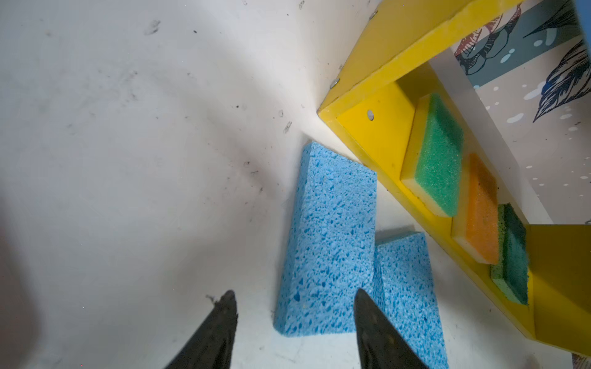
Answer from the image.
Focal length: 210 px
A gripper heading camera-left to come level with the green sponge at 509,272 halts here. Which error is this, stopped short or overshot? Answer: Overshot.
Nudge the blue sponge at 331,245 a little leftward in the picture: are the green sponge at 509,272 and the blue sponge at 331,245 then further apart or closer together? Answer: Further apart.
